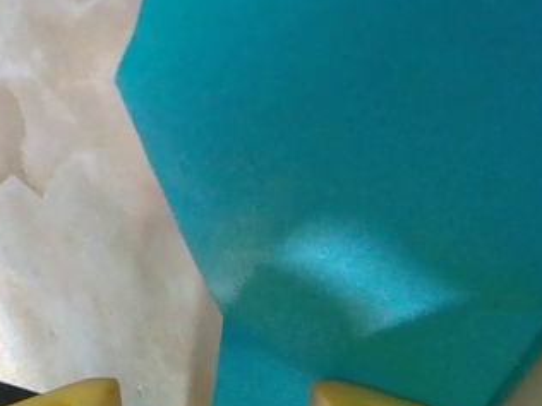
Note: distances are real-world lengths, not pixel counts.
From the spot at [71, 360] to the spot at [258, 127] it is 11 centimetres.
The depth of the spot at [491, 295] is 7 centimetres.
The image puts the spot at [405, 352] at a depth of 8 centimetres.
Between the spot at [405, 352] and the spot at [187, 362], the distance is 6 centimetres.
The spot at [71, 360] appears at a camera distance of 17 centimetres.
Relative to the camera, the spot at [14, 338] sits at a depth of 20 centimetres.
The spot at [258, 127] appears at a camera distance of 8 centimetres.
